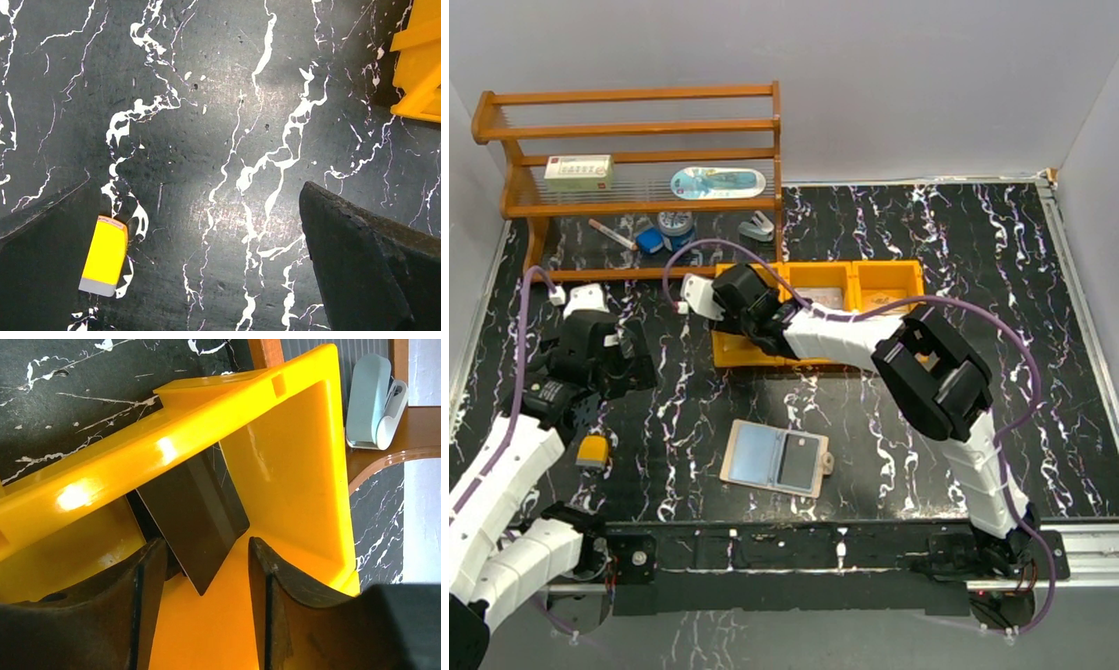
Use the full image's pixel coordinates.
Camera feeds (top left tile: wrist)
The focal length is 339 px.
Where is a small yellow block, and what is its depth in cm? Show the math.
Location: (104, 257)
Edge pixels: (96, 294), (117, 220)
Apparent span = sqrt((117 - 96)**2 + (294 - 220)**2) = 77 px
Physical span ~ 5.5 cm
Depth = focal length * physical span / apparent span = 339 * 5.5 / 77 = 24.2 cm
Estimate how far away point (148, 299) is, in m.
0.272
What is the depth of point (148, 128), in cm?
26.1
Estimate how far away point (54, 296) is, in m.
0.105
